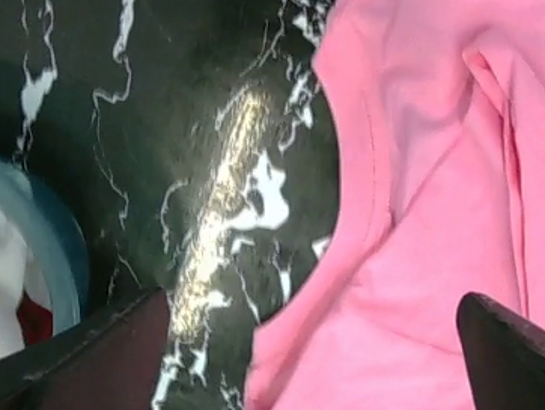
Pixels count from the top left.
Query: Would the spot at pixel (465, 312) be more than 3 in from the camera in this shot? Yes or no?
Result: yes
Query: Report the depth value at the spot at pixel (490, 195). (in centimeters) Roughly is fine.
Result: 27 cm
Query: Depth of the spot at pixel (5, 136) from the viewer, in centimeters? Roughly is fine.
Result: 31 cm
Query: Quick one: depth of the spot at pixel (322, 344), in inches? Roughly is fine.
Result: 12 in
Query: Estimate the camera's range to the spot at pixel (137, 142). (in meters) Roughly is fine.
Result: 0.30 m
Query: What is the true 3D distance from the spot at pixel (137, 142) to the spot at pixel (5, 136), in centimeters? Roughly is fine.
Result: 7 cm
